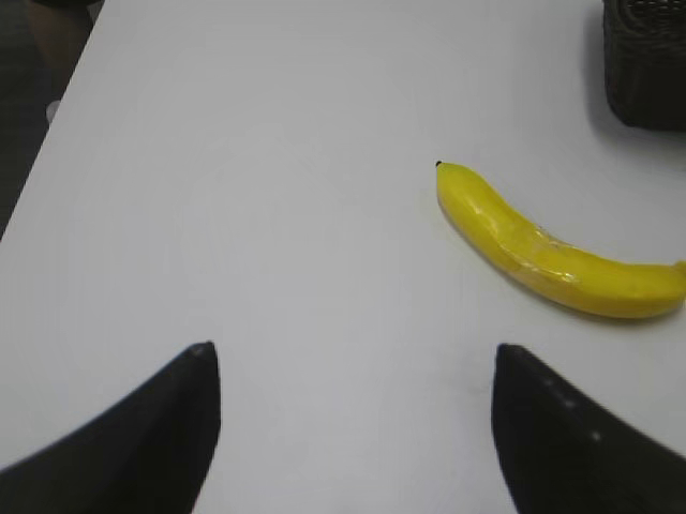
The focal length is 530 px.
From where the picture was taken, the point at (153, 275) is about 0.380 m away.
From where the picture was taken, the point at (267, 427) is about 0.316 m away.
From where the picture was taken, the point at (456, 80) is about 0.481 m away.
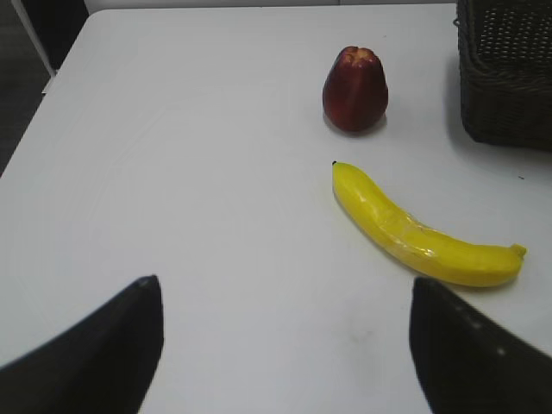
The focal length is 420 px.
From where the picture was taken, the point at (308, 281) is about 0.361 m away.
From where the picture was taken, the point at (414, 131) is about 0.477 m away.
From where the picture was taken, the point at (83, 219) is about 0.400 m away.
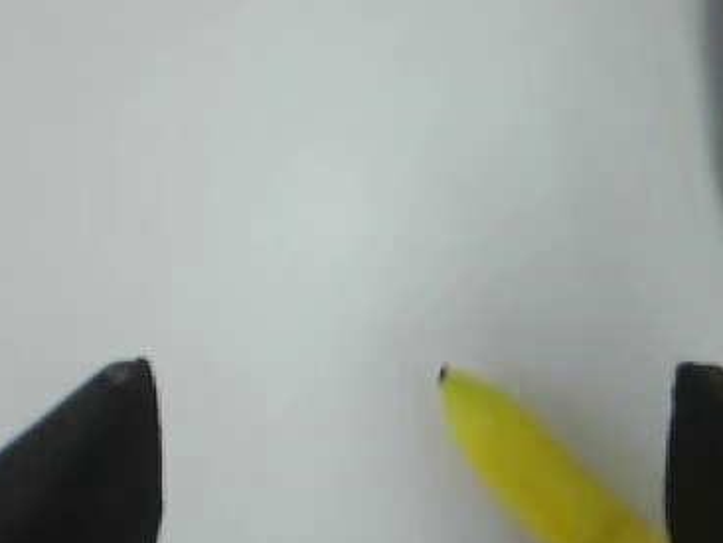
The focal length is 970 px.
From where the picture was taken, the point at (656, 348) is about 0.413 m away.
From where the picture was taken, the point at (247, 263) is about 0.418 m away.
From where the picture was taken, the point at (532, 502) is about 0.383 m away.
